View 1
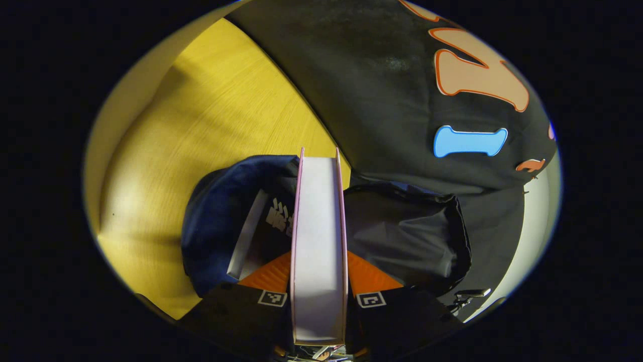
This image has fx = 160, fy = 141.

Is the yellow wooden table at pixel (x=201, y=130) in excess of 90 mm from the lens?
Yes
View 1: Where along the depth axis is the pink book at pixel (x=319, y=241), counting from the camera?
107 mm
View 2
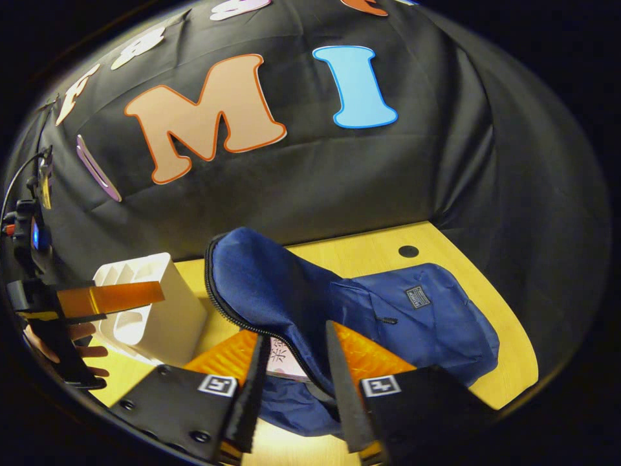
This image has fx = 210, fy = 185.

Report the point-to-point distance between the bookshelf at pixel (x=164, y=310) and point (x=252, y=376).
295 mm
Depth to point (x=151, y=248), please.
540 mm
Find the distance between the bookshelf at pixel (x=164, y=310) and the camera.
256 mm
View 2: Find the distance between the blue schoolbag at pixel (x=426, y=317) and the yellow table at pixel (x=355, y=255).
258 mm
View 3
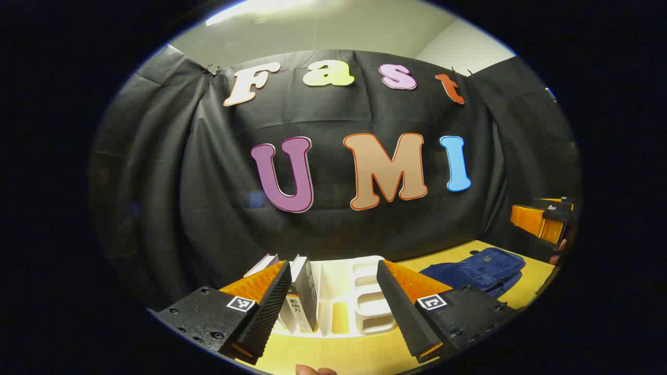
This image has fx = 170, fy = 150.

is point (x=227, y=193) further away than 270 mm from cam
Yes
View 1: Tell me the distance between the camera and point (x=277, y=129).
283 mm
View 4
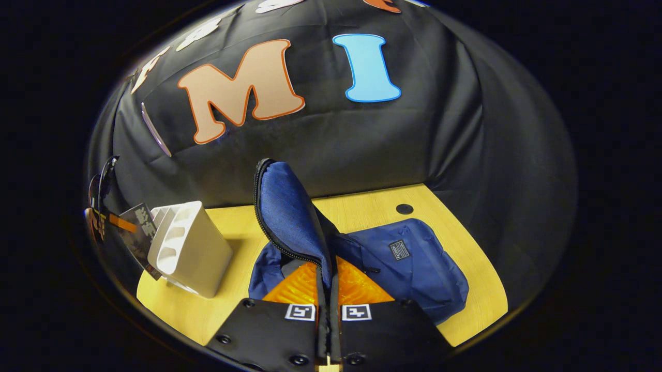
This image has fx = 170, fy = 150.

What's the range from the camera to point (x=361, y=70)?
308 mm
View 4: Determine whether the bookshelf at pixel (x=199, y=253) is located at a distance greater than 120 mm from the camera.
Yes
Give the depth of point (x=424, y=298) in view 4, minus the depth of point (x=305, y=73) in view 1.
-82 mm
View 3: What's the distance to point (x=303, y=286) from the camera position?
309 mm
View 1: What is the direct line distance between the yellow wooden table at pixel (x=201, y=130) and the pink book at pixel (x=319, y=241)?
200 mm
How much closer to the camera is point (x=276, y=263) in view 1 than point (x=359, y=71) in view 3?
493 mm
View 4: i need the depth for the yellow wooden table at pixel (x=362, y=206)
486 mm
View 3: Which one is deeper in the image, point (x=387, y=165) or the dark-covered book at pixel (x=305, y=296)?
Point (x=387, y=165)
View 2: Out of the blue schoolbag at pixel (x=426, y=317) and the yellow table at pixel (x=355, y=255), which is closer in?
The blue schoolbag
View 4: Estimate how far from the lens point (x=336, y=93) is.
347 mm
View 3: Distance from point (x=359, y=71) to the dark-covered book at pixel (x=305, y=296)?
993 mm
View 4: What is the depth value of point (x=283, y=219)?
112 mm
